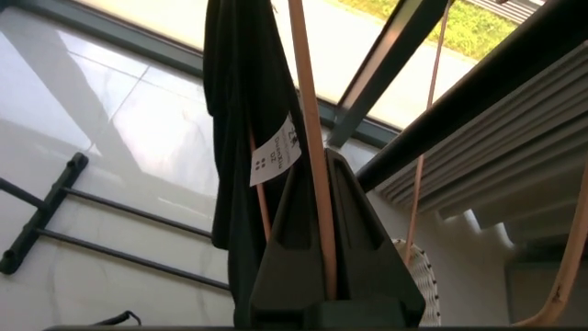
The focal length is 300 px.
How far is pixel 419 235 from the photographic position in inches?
45.53

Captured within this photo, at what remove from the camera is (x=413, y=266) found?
706 mm
